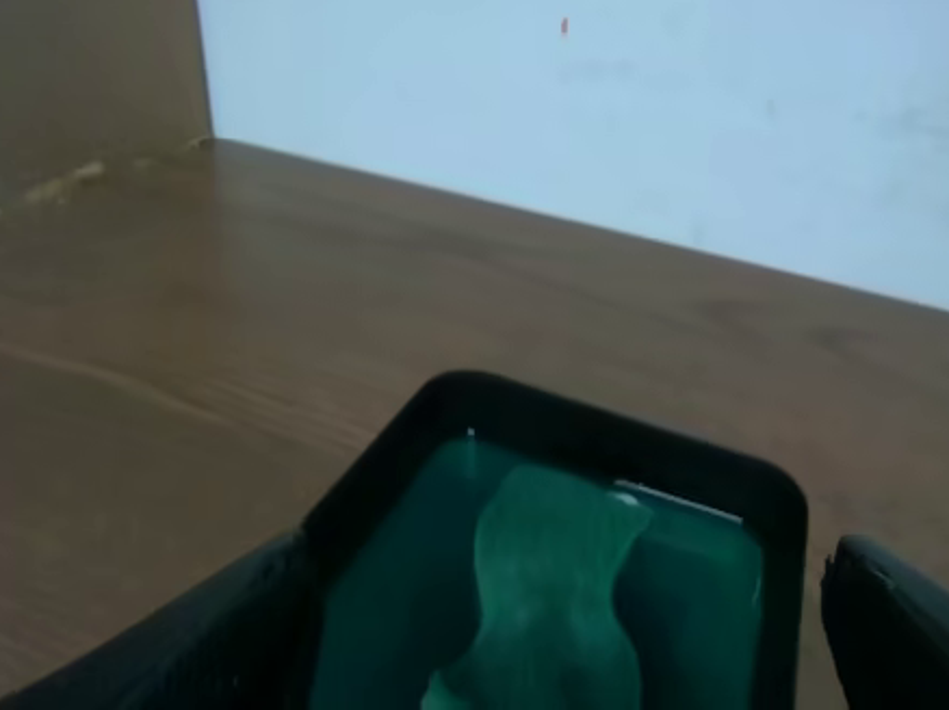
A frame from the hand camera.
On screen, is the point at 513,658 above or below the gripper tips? Below.
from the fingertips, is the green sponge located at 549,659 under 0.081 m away No.
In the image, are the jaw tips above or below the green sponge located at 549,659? Above.
